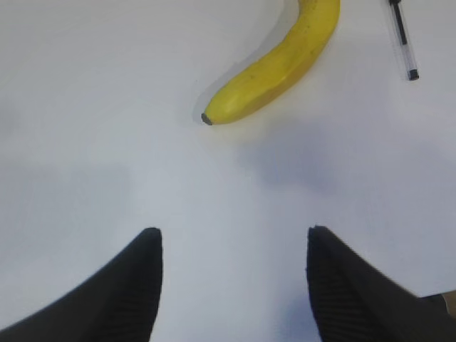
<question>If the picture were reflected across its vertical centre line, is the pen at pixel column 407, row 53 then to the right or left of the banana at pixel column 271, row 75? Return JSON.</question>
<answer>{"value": "left"}</answer>
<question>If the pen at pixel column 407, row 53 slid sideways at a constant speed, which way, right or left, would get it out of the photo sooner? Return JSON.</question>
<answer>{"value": "right"}</answer>
